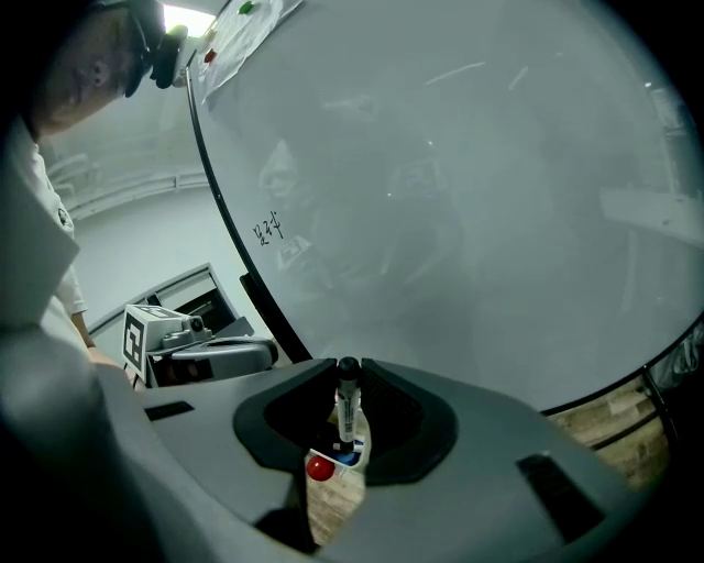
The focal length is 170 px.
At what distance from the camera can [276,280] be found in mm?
196

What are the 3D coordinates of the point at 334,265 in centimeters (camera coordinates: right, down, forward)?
(-1.5, -1.3, 14.9)

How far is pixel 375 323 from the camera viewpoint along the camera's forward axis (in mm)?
156

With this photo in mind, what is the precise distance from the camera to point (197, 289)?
1610mm

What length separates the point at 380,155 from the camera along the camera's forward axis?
0.315ft

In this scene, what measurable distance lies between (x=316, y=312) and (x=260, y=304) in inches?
3.81

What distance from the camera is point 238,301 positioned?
73.83 inches

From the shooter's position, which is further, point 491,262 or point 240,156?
point 240,156

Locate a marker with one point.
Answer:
(348,414)

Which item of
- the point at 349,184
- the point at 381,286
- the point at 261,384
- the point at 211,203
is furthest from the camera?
the point at 211,203

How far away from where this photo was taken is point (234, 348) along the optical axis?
0.131 meters

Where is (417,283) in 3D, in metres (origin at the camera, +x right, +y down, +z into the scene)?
(0.050, 0.003, 0.122)

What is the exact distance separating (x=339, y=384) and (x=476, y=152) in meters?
0.170

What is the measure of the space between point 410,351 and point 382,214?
12.7 cm

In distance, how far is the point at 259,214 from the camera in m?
0.165

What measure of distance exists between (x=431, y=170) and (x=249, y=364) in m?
0.210

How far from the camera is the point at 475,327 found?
11.3cm

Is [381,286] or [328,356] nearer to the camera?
[381,286]
